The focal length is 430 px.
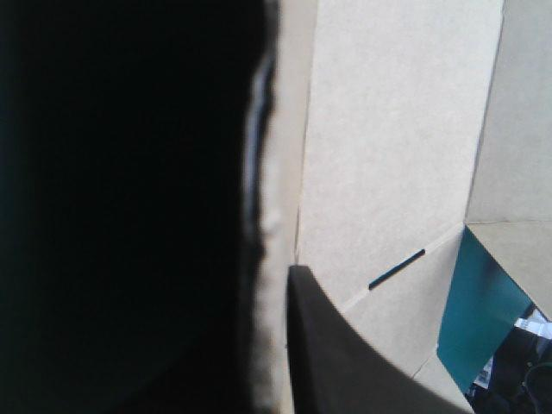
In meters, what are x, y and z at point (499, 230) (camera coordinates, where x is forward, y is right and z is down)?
(0.302, 0.159, 0.032)

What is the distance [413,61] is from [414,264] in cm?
12.2

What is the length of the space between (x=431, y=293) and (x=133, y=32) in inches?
10.27

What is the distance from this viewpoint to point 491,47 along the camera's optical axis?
10.16 inches

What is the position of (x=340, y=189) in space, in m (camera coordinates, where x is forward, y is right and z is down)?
(0.175, 0.028, 0.002)

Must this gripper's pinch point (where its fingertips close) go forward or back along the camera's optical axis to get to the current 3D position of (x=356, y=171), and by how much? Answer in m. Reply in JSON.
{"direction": "forward", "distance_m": 0.062}

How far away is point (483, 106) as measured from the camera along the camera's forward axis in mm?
273

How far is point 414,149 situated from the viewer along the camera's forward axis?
21.7cm

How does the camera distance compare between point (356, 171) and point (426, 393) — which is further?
point (356, 171)

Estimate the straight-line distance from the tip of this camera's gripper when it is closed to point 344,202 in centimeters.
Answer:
7.2

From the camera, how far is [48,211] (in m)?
0.093

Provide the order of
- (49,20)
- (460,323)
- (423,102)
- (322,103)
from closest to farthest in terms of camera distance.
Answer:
1. (49,20)
2. (322,103)
3. (423,102)
4. (460,323)

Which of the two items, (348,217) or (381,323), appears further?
(381,323)

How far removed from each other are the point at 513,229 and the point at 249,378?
0.292 meters

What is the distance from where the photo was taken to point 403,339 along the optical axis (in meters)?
0.271

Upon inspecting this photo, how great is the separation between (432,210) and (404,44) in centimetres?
10.9

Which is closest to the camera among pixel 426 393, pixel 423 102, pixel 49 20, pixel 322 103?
pixel 426 393

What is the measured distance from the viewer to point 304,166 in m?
0.154

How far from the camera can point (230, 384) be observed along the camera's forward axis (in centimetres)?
6.5

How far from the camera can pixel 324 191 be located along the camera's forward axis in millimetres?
168

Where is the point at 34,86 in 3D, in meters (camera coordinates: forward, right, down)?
(0.085, -0.047, -0.019)

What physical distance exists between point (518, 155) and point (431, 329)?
0.136 meters

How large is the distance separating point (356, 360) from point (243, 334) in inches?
0.87

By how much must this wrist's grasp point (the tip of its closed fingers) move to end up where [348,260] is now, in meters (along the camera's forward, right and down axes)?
(0.075, 0.033, 0.003)

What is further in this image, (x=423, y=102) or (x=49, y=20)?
(x=423, y=102)

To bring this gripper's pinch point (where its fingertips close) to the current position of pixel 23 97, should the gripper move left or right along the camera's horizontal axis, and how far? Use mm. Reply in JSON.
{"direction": "left", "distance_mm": 50}

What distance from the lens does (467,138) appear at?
0.266 m
